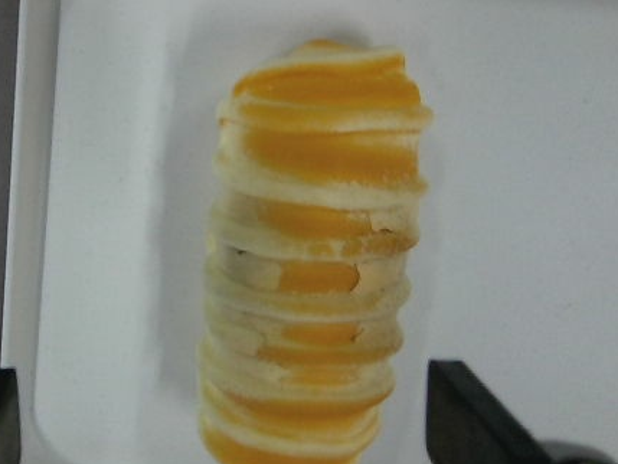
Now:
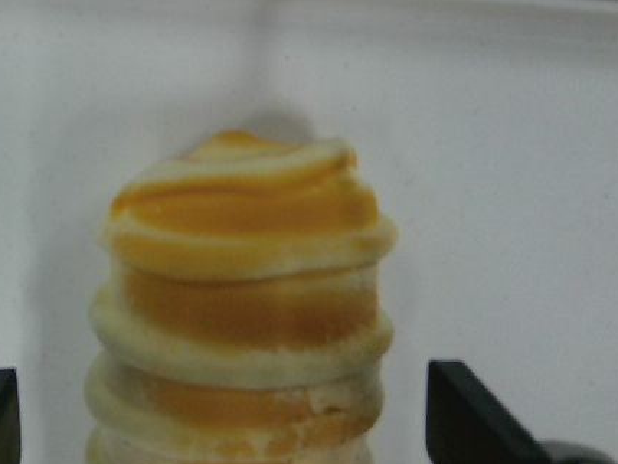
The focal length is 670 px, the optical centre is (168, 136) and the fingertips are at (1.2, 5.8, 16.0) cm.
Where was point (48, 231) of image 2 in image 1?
[174, 118]
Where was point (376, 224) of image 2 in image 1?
[419, 104]
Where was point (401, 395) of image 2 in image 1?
[430, 244]
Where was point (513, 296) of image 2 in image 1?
[515, 174]
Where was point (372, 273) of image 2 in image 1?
[415, 139]
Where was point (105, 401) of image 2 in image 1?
[226, 225]
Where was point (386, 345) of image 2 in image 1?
[423, 191]
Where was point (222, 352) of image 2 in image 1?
[313, 182]
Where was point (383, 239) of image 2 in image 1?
[424, 114]
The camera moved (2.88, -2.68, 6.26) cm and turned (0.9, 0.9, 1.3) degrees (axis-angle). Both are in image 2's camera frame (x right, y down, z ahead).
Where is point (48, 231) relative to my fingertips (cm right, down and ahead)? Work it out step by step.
Same point in image 1: (174, 118)
Lens distortion: small
Without the rotation = (174, 118) rotated by (-0.9, -0.9, -1.3) degrees = (163, 129)
Disparity in x = 163 - 48 = 115 px
Pixels from centre = 163 - 168 = -5 px
Depth = (focal length × move right - pixels from centre × move ahead) / disparity = (670 × 2.88 - (-5) × 6.26) / 115 = (1929.6 - (-31.3)) / 115 = 1960.9 / 115 = 17.1 cm
Right of the camera = (x - centre x) × depth / focal length = (48 - 168) × 17.1 / 670 = -3.1 cm
Down from the camera = (y - centre y) × depth / focal length = (231 - 136) × 17.1 / 670 = 2.4 cm
Offset = (right, down, depth) - fingertips = (-3.1, 2.4, 17.1) - (1.2, 5.8, 16.0) = (-4.3, -3.4, 1.1) cm
Between the fingers? no
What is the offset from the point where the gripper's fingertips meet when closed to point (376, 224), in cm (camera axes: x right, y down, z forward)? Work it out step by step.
Same point in image 1: (419, 104)
Lens distortion: small
Without the rotation = (419, 104) rotated by (-0.9, -0.9, -1.3) degrees = (406, 109)
Disparity in y = 109 - 224 = -115 px
Pixels from centre = 109 - 136 = -27 px
Depth = (focal length × move down - pixels from centre × move ahead) / disparity = (670 × (-2.68) - (-27) × 6.26) / (-115) = (-1795.6 - (-169.02)) / (-115) = -1626.58 / (-115) = 14.1 cm
Right of the camera = (x - centre x) × depth / focal length = (376 - 168) × 14.1 / 670 = 4.4 cm
Down from the camera = (y - centre y) × depth / focal length = (224 - 136) × 14.1 / 670 = 1.9 cm
Offset = (right, down, depth) - fingertips = (4.4, 1.9, 14.1) - (1.2, 5.8, 16.0) = (3.2, -3.9, -1.9) cm
Between the fingers? no
